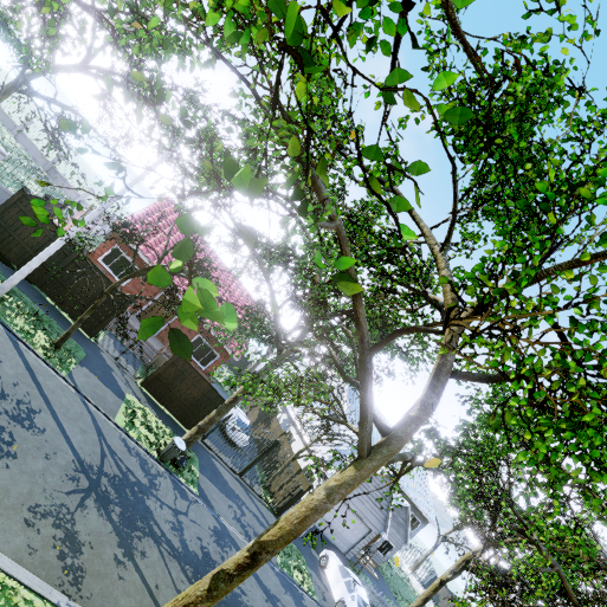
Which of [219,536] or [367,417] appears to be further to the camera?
[219,536]

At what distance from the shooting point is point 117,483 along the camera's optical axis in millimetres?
10843

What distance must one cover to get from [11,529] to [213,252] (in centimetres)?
2199

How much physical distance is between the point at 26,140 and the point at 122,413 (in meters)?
33.0

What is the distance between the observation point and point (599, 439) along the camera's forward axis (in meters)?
4.45

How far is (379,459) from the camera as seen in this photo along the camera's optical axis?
23.7 feet

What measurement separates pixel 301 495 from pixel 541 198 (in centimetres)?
1855

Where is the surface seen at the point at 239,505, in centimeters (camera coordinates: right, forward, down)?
(-306, 1721, 961)

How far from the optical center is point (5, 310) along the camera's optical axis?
1213cm

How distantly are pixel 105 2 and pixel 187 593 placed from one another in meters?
9.66

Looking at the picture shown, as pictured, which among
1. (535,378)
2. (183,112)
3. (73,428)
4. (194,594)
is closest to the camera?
(183,112)

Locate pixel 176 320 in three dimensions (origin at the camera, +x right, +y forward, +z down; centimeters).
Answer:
(-781, 2269, 108)

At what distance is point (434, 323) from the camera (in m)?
6.33

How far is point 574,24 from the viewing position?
521cm

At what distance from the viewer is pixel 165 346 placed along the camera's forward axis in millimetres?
20819

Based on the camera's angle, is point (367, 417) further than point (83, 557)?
No

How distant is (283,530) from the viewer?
21.6 feet

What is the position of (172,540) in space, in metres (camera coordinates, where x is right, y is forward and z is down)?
(-4.09, 11.08, 7.36)

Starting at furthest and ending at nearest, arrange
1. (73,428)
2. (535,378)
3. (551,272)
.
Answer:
(73,428) → (551,272) → (535,378)

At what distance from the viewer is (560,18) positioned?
5.85 metres

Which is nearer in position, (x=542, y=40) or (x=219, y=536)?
(x=542, y=40)

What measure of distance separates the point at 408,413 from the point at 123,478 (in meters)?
9.18

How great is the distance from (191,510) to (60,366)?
7055mm
